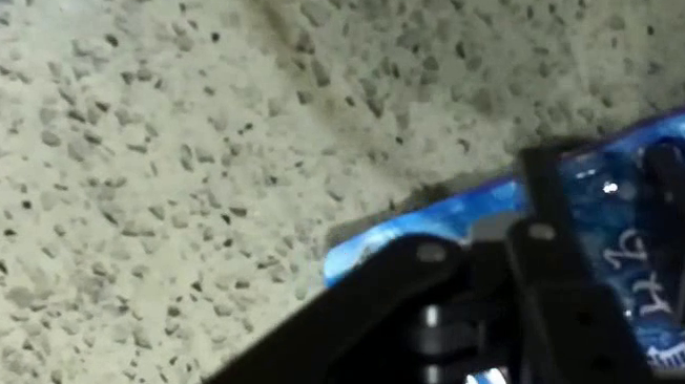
The spot at (136, 355) or the spot at (629, 36): which one is farther away from the camera? The spot at (136, 355).
The spot at (549, 49) or the spot at (27, 363): which one is farther away from the camera? The spot at (27, 363).
Estimate the camera's range to the spot at (330, 112). No need to be exact. Approx. 17 centimetres.
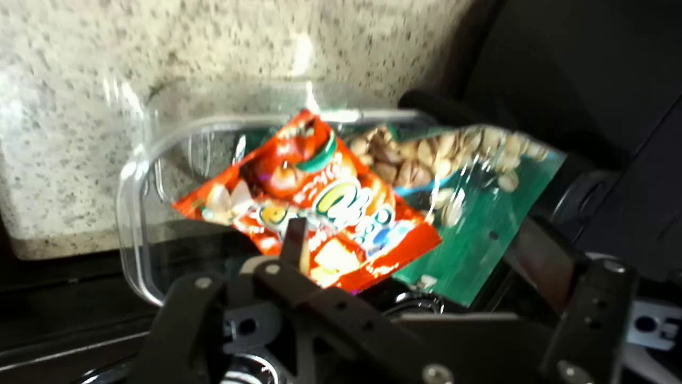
The spot at (566, 230) or the spot at (417, 38): which one is farther away from the camera? The spot at (417, 38).
The spot at (525, 226) or the spot at (586, 23): which one is farther away from the camera? The spot at (586, 23).
Estimate the camera's range to the spot at (160, 42). No need to be exact. Approx. 22 centimetres.
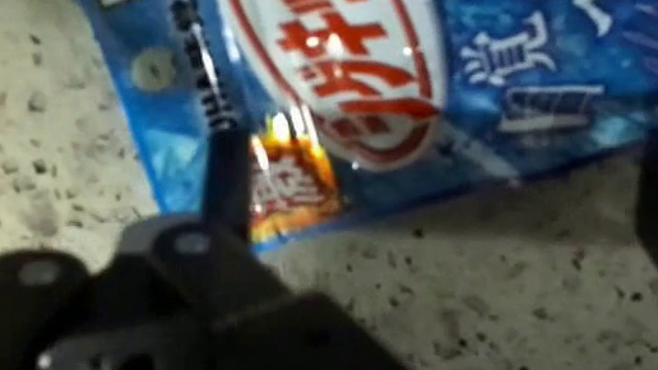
The spot at (635, 189) or the spot at (13, 59): which one is farther away from the camera? The spot at (635, 189).
The spot at (274, 68) or the spot at (584, 319): which one is farther away from the camera? The spot at (584, 319).
Estimate the camera's range to the spot at (450, 234). No need to be exact. Approx. 19 centimetres.
